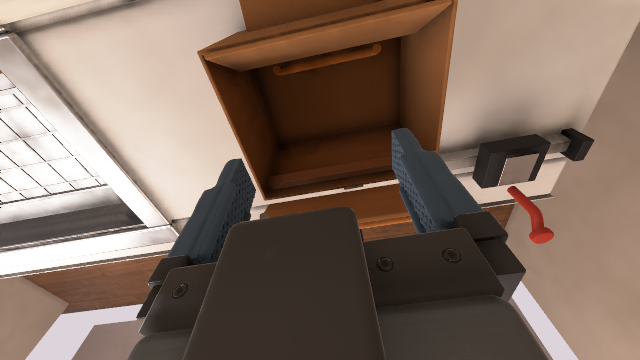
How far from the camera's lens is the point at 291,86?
44.7 cm

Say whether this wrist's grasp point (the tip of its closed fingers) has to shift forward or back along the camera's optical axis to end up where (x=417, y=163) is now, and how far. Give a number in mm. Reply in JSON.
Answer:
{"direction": "back", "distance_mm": 43}

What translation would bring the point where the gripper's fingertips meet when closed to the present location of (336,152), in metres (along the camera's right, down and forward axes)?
(0.032, -0.040, 0.294)

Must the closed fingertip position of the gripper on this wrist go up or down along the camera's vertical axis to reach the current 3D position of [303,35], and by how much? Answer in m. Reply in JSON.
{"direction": "up", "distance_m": 0.135}

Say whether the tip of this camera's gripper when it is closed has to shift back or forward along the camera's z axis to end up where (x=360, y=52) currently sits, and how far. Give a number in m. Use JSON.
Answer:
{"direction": "forward", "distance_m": 0.189}

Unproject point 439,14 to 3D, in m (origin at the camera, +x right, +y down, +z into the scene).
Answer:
(0.131, -0.182, 0.264)

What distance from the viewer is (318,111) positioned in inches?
18.79

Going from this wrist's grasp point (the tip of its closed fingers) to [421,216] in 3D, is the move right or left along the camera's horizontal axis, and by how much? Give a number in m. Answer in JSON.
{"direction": "right", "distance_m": 0.048}

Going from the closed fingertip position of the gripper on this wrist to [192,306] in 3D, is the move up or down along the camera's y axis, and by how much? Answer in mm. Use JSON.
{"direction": "down", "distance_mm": 47}

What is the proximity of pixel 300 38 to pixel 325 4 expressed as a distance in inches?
4.81

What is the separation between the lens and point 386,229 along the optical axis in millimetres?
2075

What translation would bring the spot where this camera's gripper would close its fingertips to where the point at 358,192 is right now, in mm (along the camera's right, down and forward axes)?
(58, 30, 198)

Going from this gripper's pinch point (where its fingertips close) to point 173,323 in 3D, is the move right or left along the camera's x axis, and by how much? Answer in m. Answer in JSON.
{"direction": "left", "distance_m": 0.038}

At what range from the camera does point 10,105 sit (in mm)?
582

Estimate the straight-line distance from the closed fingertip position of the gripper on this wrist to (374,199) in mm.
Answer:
180

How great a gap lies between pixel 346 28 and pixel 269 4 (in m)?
0.152

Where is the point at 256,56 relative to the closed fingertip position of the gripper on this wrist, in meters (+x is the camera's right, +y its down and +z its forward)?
(-0.074, -0.134, 0.125)

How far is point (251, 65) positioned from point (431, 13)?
223 millimetres

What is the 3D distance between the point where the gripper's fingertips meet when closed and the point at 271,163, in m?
0.301

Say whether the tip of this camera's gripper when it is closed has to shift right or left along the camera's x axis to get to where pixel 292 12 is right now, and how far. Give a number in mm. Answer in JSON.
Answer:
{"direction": "left", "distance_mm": 36}
